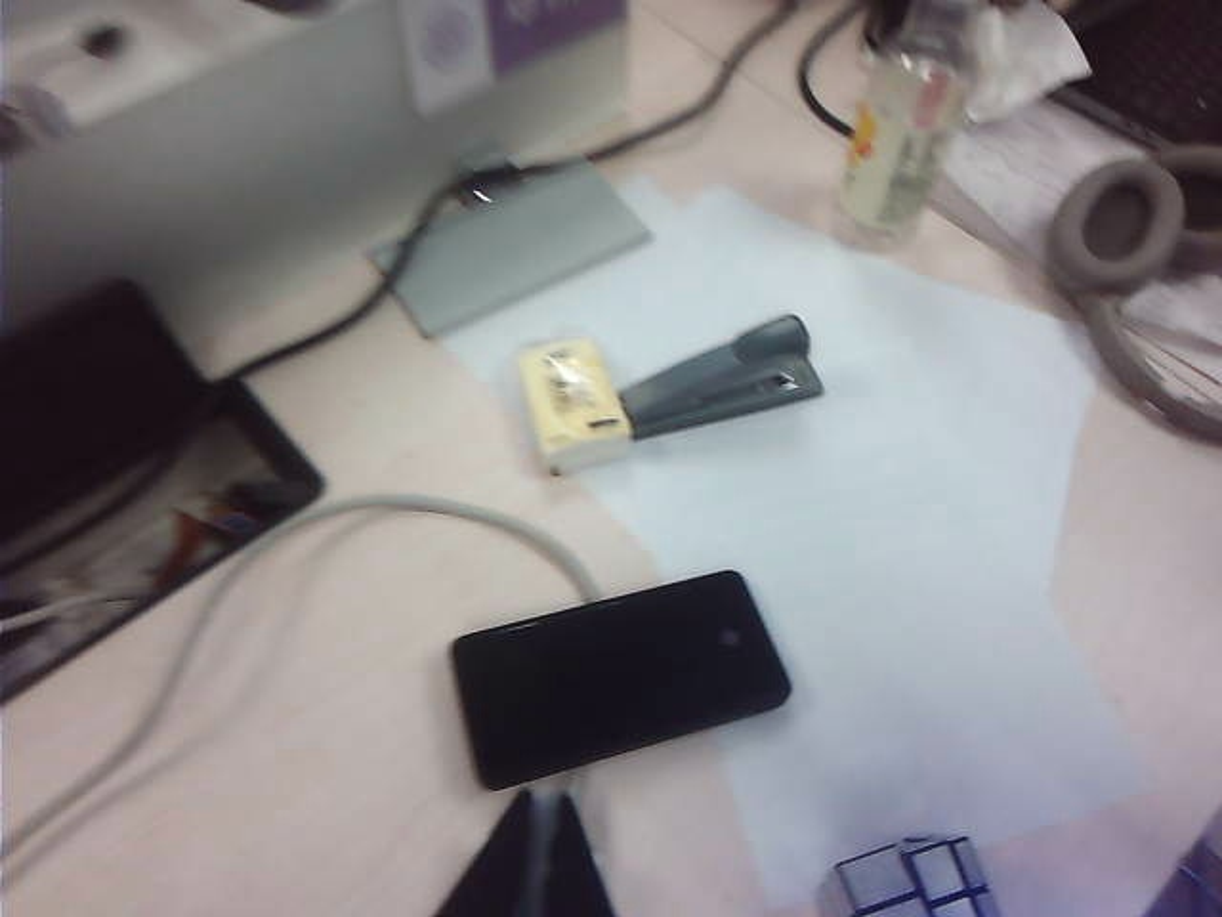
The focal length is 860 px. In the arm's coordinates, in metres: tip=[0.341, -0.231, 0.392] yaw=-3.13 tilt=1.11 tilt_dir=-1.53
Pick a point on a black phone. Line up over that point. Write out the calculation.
Black phone: pixel (600, 679)
Going straight down, the gripper lands: below the picture
Error right in the picture ≈ -0.018 m
Error up in the picture ≈ 0.140 m
Picture right, in the arm's axes = (cos(yaw), sin(yaw)) = (cos(-3.13), sin(-3.13)) = (-1.000, -0.012)
Picture up, in the arm's axes = (-sin(yaw), cos(yaw)) = (0.012, -1.000)
Move = error right · picture right + error up · picture up = -0.018 · (-1.000, -0.012) + 0.140 · (0.012, -1.000) = (0.020, -0.140) m
Goal = tip + move = (0.341, -0.231) + (0.020, -0.140) = (0.361, -0.371) m
Length of the move = √(0.020² + (-0.140)²) = 0.141 m
Lined up to begin with (within 0.02 m)? 0.141 ≥ 0.02, so no
